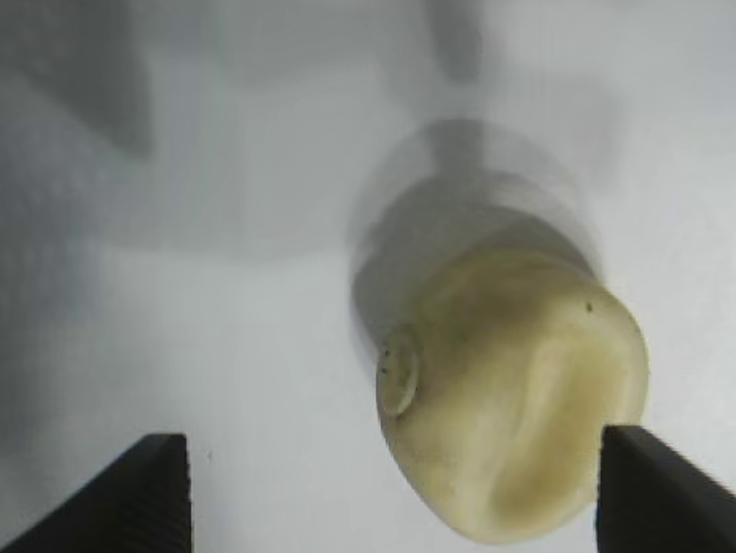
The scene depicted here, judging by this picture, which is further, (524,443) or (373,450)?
(373,450)

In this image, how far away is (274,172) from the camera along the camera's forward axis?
0.633 feet

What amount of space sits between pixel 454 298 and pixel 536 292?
17mm

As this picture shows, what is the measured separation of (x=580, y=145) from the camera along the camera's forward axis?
18.2 centimetres

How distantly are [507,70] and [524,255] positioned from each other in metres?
0.041

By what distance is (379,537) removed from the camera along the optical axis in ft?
0.732

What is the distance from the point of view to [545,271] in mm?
167

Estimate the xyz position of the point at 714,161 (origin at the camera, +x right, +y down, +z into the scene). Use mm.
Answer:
(76, -25, 179)

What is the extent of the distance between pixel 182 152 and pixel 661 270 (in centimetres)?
11.5

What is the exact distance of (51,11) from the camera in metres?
0.189

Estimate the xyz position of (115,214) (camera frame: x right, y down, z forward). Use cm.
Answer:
(-6.2, -1.5, 20.2)

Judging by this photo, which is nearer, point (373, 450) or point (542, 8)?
point (542, 8)

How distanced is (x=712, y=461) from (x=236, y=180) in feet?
0.444

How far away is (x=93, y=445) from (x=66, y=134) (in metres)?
0.084

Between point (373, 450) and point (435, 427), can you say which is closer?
point (435, 427)

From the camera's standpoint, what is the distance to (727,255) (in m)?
0.185

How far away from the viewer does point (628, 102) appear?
0.177 meters

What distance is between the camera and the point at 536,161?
0.604 ft

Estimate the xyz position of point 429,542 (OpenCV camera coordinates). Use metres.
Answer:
(0.017, 0.072, 0.222)

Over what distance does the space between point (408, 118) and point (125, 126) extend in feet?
0.220

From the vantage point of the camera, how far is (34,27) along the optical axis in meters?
0.190
